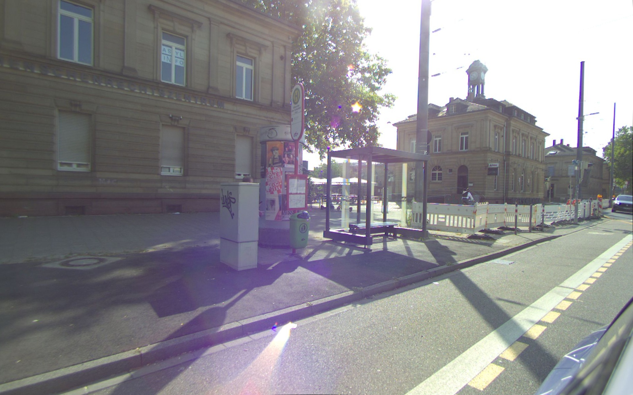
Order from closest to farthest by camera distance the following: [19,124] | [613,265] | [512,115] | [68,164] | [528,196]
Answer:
[613,265] → [19,124] → [68,164] → [512,115] → [528,196]

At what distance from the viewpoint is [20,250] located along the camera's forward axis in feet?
20.8

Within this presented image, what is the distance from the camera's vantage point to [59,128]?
39.0 feet

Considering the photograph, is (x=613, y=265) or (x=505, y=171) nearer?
(x=613, y=265)

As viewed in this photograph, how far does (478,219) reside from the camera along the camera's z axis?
11.0m

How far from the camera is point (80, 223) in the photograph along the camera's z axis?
9.88 meters

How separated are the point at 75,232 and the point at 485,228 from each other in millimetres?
13244

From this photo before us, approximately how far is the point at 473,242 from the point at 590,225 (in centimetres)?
1182

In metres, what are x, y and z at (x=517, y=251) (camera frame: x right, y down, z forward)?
(5.64, 1.54, 9.00)

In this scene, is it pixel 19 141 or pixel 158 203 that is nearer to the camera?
pixel 19 141

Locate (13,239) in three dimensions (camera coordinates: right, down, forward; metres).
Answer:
(-6.71, 0.98, 7.34)

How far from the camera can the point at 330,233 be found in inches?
354

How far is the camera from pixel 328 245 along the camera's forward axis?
8.09 m

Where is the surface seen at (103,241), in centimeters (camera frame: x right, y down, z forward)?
(-483, 107, 757)

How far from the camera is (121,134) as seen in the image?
42.1ft

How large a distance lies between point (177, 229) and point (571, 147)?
284 feet

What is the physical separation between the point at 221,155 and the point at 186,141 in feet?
5.45

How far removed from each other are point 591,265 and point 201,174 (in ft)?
45.3

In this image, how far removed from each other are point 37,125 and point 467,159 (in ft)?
125

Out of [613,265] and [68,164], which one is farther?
[68,164]

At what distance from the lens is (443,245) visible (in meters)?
8.76

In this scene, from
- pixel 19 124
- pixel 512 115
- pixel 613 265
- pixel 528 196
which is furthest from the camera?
pixel 528 196

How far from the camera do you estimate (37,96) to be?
36.8 ft
